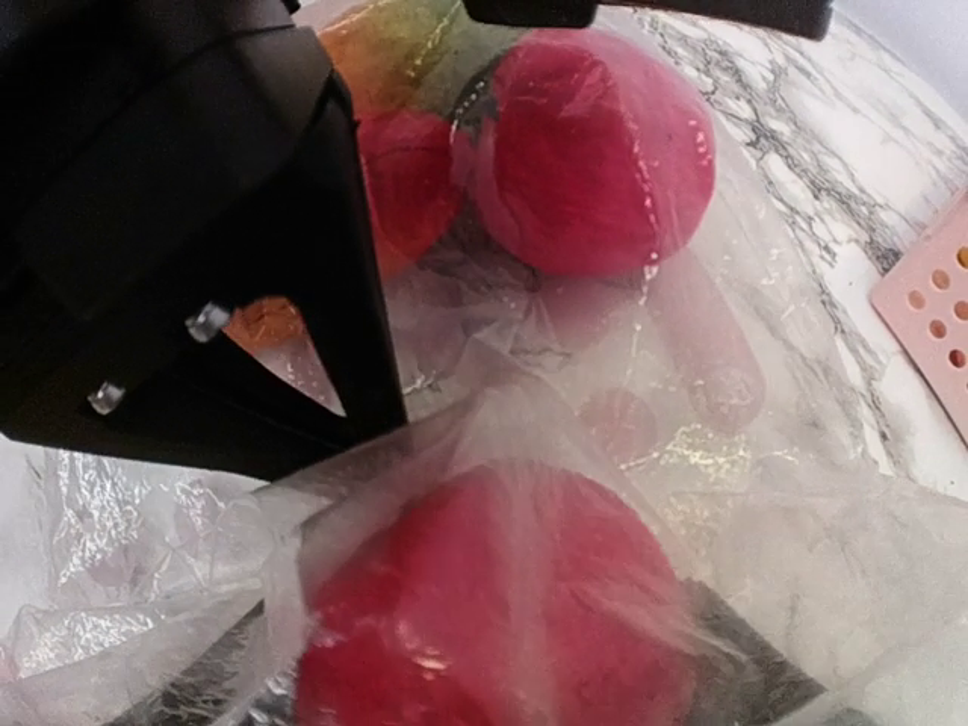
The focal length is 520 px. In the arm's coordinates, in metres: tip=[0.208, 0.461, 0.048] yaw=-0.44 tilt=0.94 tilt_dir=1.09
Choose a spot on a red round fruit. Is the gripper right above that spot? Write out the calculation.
Red round fruit: pixel (404, 144)
Where the gripper would land: (473, 617)
Error right in the picture ≈ -0.021 m
Error up in the picture ≈ 0.113 m
Picture right, in the arm's axes = (cos(yaw), sin(yaw)) = (cos(-0.44), sin(-0.44)) = (0.905, -0.426)
Picture up, in the arm's axes = (-sin(yaw), cos(yaw)) = (0.426, 0.905)
Move = error right * picture right + error up * picture up = -0.021 * (0.905, -0.426) + 0.113 * (0.426, 0.905) = (0.029, 0.111) m
Goal = tip + move = (0.208, 0.461) + (0.029, 0.111) = (0.237, 0.572) m
Distance to move = sqrt(0.029^2 + 0.111^2) = 0.115 m
Lined up (within 0.02 m)? 0.115 >= 0.02, so no
